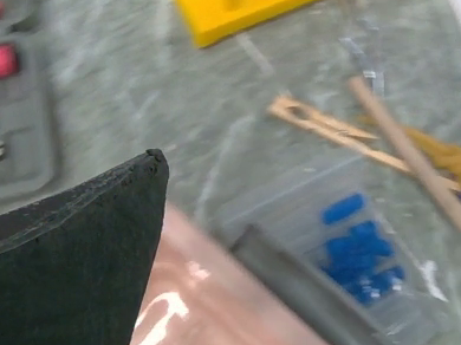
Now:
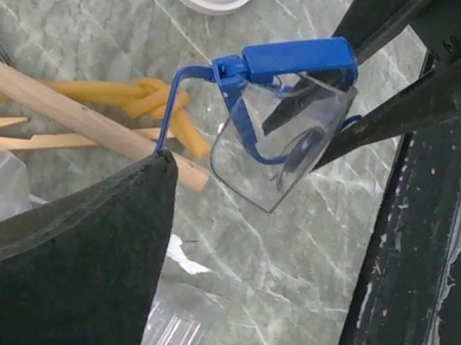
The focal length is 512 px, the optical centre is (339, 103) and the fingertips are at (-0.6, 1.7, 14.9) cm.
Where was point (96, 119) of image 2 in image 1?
[417, 156]
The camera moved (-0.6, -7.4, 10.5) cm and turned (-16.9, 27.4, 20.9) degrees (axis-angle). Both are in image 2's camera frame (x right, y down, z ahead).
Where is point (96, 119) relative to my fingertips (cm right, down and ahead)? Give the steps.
Match in image 1: (417, 156)
Lens distortion: small
Corrected for the turn = (417, 156) rotated by (16.9, -27.4, -20.9) degrees = (154, 17)
Parallax in y = 17 − 119 = -102 px
Pixels from centre = 17 − 103 = -86 px
Depth = (focal length × move down − pixels from centre × move ahead) ÷ parallax = (512 × (-7.4) − (-86) × 10.5) ÷ (-102) = (-3788.8 − (-903)) ÷ (-102) = -2885.8 ÷ (-102) = 28.3 cm
Right of the camera = (x − centre x) × depth ÷ focal length = (96 − 339) × 28.3 ÷ 512 = -13.4 cm
Down from the camera = (y − centre y) × depth ÷ focal length = (119 − 103) × 28.3 ÷ 512 = 0.9 cm
From the fingertips = (right, down, depth) − fingertips = (-13.4, 0.9, 28.3) − (-0.6, 1.7, 14.9) = (-12.8, -0.8, 13.4) cm
If I closed now, would that point be between the fingertips? no
